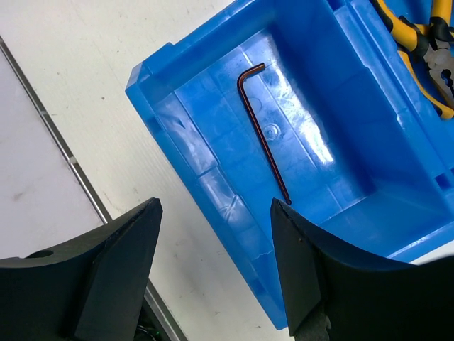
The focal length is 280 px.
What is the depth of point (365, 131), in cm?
22.9
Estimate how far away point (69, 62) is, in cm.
30.9
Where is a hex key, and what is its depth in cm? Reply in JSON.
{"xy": [256, 69], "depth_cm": 28.1}
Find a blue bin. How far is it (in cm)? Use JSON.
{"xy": [360, 143], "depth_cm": 25.9}
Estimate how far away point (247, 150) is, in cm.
29.4
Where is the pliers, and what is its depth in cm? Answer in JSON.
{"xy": [426, 42], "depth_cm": 24.3}
